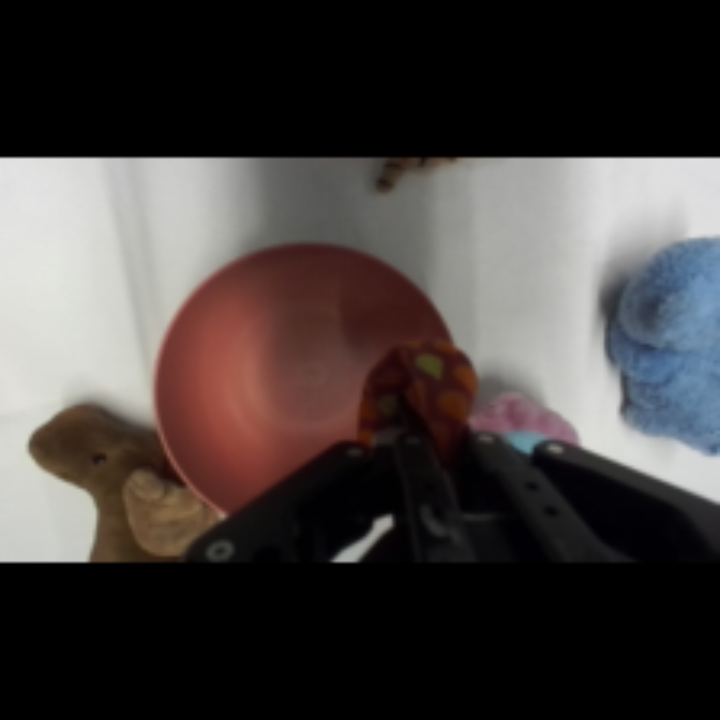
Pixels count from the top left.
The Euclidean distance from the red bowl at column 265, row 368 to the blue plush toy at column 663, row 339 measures 25.2 cm.
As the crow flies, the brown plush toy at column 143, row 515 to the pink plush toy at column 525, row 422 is 24.2 cm.
